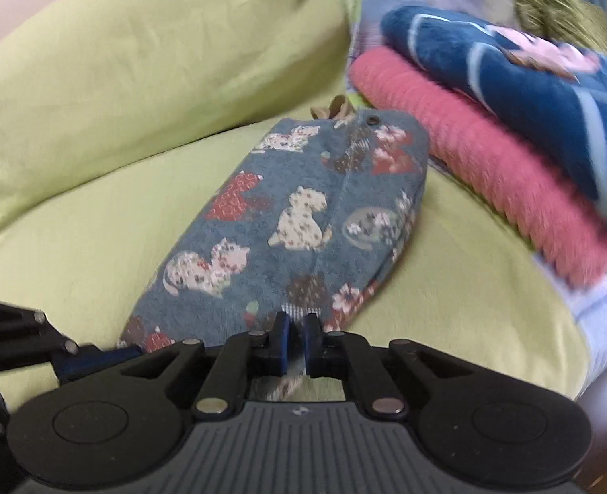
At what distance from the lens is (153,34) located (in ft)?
1.225

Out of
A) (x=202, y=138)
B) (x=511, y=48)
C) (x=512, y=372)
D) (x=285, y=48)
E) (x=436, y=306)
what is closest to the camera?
(x=512, y=372)

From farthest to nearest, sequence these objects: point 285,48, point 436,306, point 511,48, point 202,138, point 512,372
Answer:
point 202,138 > point 285,48 > point 511,48 > point 436,306 > point 512,372

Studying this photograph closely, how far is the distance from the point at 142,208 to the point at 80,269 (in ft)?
0.363

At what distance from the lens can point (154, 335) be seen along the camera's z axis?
14.1 cm

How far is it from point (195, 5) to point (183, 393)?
1.835ft

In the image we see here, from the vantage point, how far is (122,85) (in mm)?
408

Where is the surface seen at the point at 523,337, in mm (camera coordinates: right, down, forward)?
(149, 61, 155)

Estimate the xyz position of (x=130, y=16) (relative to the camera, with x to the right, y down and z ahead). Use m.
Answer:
(-0.307, -0.411, 0.343)

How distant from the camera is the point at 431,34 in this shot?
0.291 m

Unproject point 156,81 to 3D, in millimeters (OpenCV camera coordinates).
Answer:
(-257, -290, 420)

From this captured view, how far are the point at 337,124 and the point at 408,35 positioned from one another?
26.2 cm

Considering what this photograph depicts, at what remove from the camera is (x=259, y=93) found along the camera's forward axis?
19.23 inches

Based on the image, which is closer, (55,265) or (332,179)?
(332,179)

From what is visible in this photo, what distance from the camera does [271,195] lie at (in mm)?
186

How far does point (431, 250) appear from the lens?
224mm

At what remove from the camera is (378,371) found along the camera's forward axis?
6.9 cm

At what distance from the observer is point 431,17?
30.8 centimetres

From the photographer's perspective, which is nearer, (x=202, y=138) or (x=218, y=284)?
(x=218, y=284)

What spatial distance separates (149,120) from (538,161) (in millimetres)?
568

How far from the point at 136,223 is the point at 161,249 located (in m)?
0.082

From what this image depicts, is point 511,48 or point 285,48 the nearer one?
point 511,48

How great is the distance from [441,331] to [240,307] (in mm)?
123
